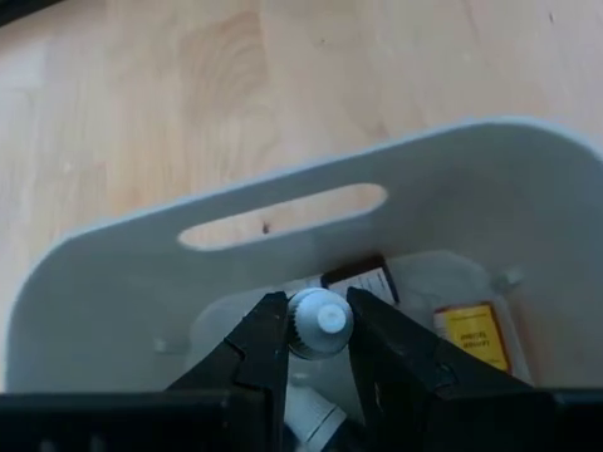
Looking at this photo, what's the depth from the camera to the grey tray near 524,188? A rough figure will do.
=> 0.09 metres
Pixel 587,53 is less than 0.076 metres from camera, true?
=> No
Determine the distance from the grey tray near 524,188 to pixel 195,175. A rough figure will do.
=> 0.14 metres
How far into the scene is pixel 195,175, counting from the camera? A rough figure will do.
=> 0.19 metres
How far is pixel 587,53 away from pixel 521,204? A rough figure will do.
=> 0.10 metres
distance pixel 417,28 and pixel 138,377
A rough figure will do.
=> 0.17 metres
